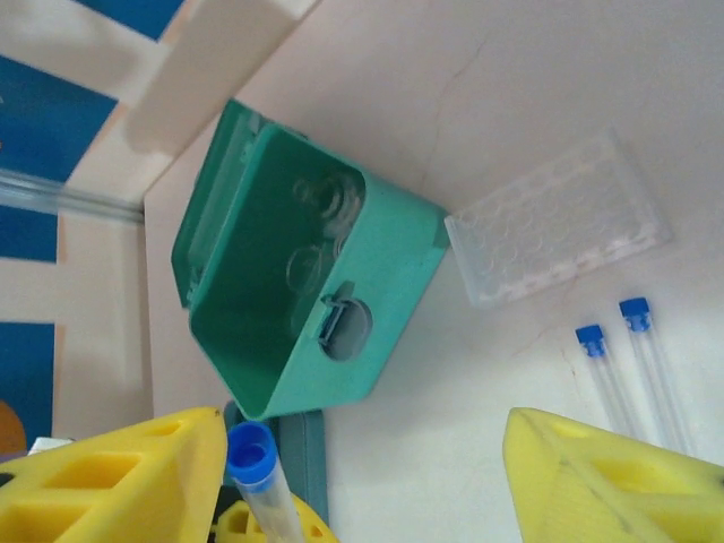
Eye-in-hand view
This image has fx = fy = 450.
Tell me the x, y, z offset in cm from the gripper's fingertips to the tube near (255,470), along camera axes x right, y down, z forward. (-3.2, 2.4, 3.4)
